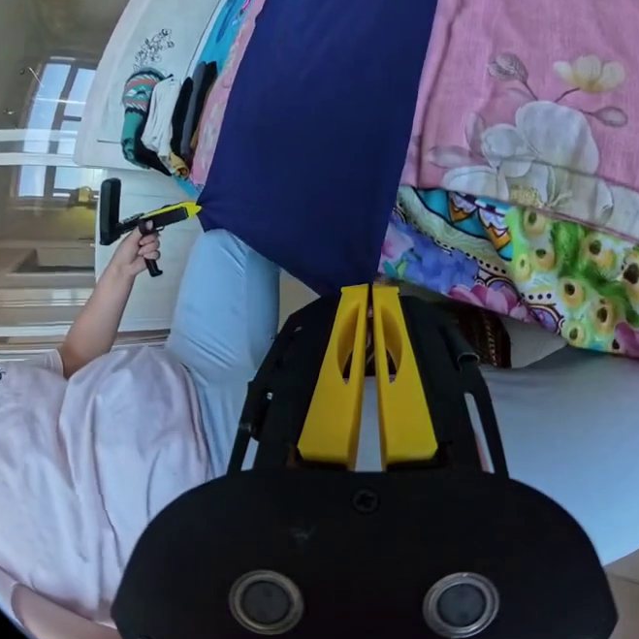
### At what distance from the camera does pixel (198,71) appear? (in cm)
Estimated at 59.4 cm.

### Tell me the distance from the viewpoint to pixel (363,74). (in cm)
Approximately 17.2 cm.

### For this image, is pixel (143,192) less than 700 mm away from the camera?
No.

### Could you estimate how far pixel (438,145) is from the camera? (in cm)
I'd estimate 14.4 cm.

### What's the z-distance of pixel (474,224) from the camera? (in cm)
Estimated at 15.1 cm.

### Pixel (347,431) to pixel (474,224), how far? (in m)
roughly 0.155 m

